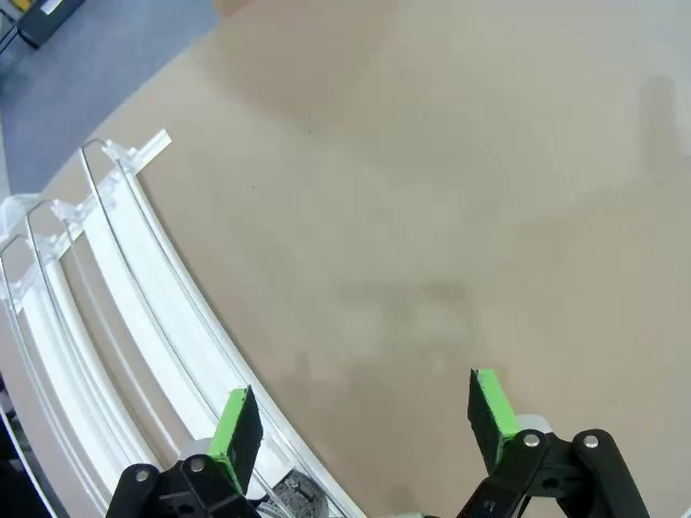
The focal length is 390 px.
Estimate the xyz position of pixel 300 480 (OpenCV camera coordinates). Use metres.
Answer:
(-0.030, 0.142, 0.232)

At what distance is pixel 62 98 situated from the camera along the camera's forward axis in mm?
1333

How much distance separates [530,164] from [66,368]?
0.40 meters

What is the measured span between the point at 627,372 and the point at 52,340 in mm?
463

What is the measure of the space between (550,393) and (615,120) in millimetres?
208

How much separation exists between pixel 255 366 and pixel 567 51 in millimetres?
340

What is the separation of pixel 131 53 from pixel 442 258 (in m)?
1.67

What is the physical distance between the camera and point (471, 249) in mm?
241

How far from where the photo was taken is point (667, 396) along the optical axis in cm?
20.3

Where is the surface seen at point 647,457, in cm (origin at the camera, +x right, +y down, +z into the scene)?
(21.9, 13.9, 19.9)

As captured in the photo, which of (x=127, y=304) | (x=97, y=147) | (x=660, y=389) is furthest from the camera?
(x=97, y=147)

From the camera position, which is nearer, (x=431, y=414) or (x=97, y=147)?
(x=431, y=414)

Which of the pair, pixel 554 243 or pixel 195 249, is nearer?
pixel 554 243

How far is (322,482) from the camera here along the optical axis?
9.09 inches

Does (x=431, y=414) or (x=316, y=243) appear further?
(x=316, y=243)

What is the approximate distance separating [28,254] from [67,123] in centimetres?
144.9

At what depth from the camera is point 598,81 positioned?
24.1 cm

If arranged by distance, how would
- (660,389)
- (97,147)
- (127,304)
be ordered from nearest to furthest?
(660,389) < (127,304) < (97,147)

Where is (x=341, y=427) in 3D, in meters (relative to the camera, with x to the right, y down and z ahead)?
(-0.003, 0.105, 0.239)

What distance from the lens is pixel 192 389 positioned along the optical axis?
25.3 centimetres

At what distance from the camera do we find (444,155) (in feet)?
0.83

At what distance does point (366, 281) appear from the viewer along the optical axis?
0.818 feet

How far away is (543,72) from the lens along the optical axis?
249 millimetres
